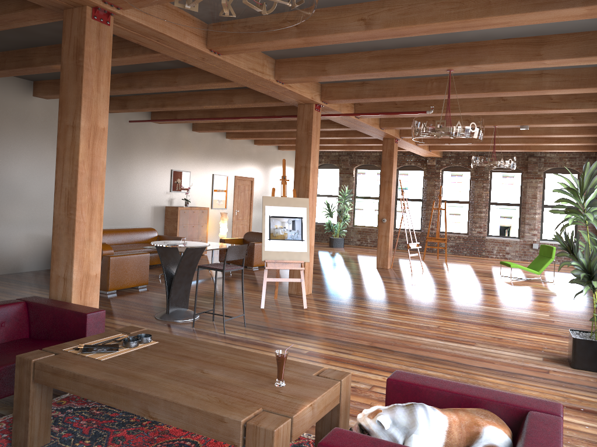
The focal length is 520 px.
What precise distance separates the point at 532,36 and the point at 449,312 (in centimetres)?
398

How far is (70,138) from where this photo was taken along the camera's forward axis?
14.4 ft

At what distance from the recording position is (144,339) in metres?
3.35

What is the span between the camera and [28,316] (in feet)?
13.9

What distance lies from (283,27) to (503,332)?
551 centimetres

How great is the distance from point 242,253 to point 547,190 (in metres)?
12.2

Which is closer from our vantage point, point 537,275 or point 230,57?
point 230,57

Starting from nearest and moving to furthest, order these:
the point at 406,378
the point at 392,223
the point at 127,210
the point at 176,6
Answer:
1. the point at 176,6
2. the point at 406,378
3. the point at 127,210
4. the point at 392,223

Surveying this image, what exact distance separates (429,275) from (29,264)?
26.4ft

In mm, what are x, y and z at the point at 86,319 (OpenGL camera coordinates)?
(-1608, -909, -3919)

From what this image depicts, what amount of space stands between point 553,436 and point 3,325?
385 centimetres

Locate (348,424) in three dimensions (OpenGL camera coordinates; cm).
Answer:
(29, -130, -300)

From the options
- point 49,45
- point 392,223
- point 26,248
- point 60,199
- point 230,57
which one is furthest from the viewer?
point 392,223

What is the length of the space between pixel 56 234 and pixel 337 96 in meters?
4.89

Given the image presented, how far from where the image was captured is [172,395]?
8.33 feet

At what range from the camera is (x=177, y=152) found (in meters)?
12.6

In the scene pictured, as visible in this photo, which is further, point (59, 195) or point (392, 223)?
point (392, 223)

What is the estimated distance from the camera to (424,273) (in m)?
11.7

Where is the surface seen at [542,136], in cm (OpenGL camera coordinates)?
(513, 133, -1085)

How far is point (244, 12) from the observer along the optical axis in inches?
95.5

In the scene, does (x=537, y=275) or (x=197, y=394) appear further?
(x=537, y=275)

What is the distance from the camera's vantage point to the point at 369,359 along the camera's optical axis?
200 inches

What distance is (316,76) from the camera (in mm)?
6595
